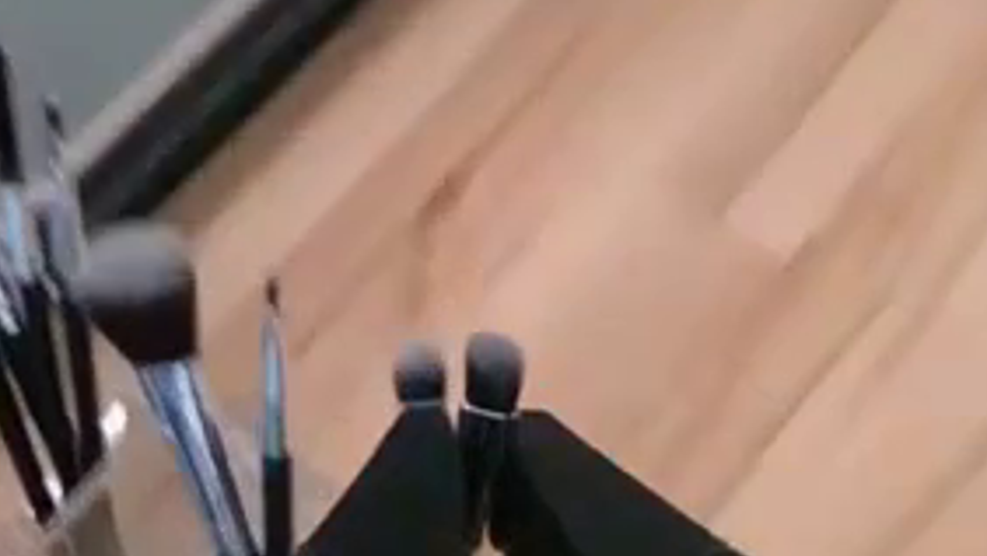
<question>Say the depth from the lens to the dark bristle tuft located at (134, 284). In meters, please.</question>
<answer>0.215 m.</answer>
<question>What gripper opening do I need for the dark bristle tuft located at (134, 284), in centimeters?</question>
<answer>2.4 cm.</answer>
